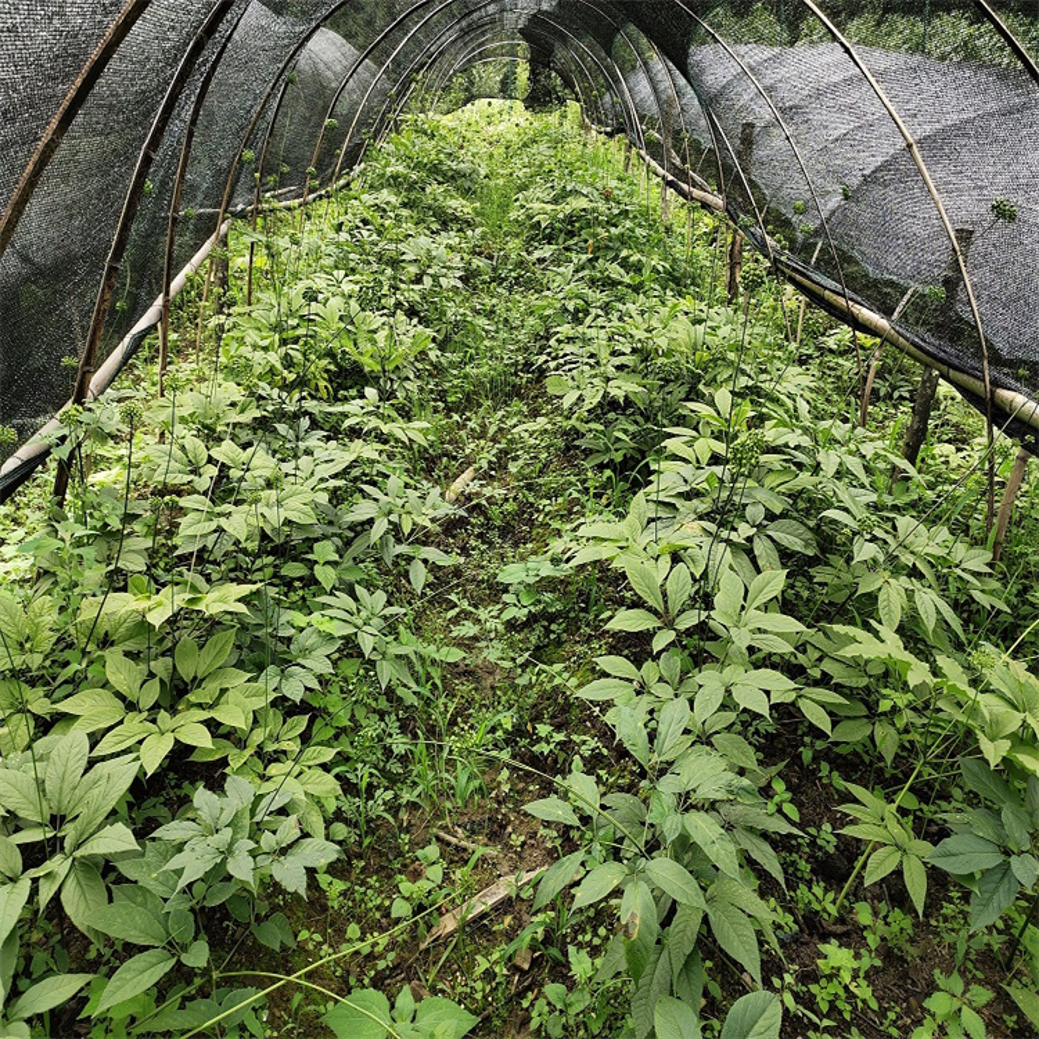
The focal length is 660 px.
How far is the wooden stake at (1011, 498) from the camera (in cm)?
227.7
